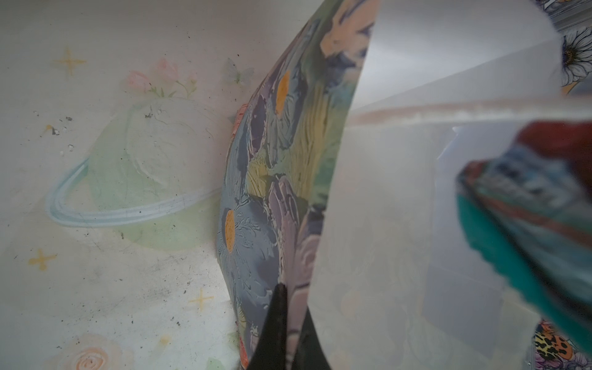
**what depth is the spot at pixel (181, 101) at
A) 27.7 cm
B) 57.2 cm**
A

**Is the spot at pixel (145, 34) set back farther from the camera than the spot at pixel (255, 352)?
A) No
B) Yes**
B

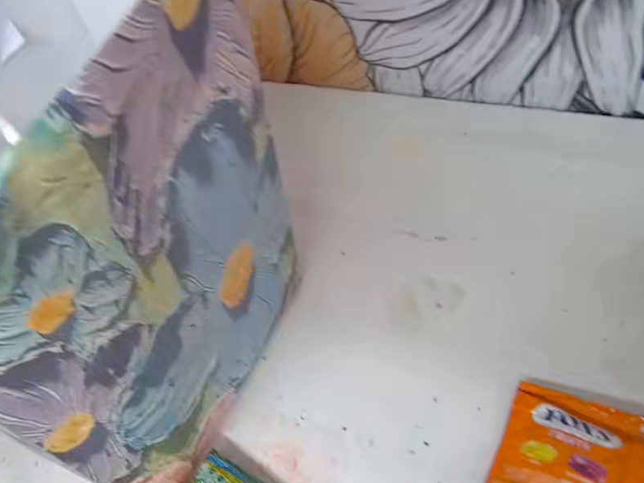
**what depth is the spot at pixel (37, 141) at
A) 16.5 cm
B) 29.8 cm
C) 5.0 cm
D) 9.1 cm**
A

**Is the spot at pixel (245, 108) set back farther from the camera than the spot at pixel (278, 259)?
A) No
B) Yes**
A

